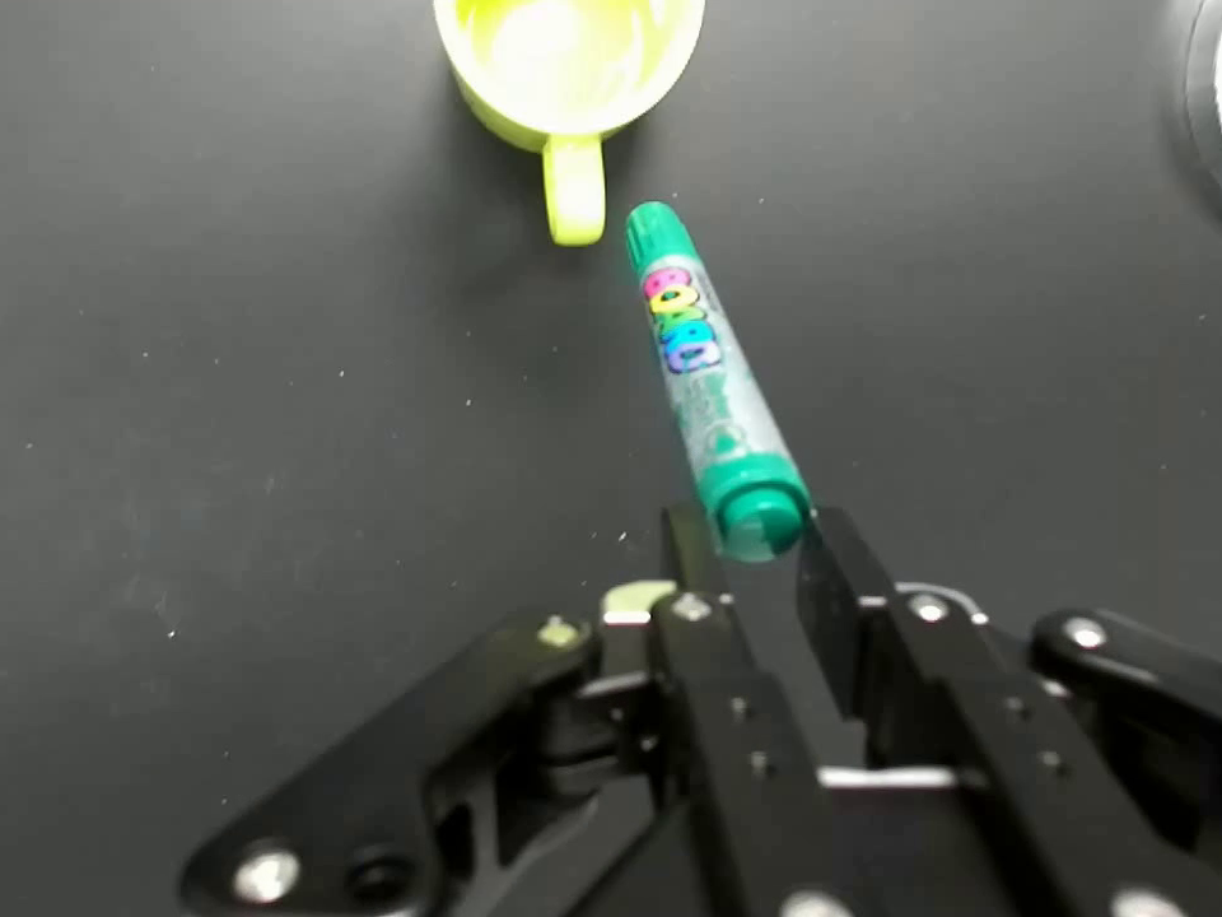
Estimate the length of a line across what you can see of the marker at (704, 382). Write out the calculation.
Actual size ~ 1.8 cm
Edge pixels: (669, 397), (749, 365)
Apparent size = sqrt((749 - 669)**2 + (397 - 365)**2) = 86 px
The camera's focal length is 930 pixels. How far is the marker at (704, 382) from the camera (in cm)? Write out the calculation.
Depth = focal length * actual size / apparent size = 930 * 1.8 / 86 = 19.5 cm
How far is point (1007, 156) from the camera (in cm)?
42.1
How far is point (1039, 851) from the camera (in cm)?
7.7
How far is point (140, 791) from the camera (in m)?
0.446
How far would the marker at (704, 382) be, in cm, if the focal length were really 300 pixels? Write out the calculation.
Depth = focal length * actual size / apparent size = 300 * 1.8 / 86 = 6.3 cm
